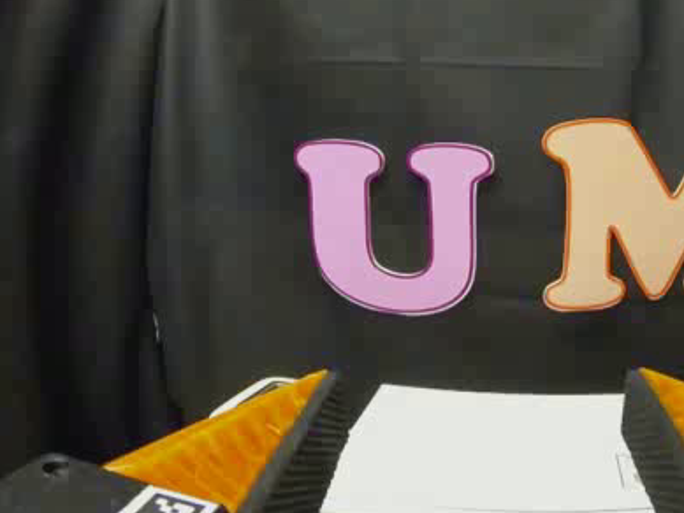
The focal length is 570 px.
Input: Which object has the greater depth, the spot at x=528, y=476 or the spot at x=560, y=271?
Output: the spot at x=560, y=271
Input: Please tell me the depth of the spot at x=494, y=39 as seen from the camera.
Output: 72.1 cm
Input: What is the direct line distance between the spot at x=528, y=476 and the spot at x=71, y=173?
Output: 78.3 cm
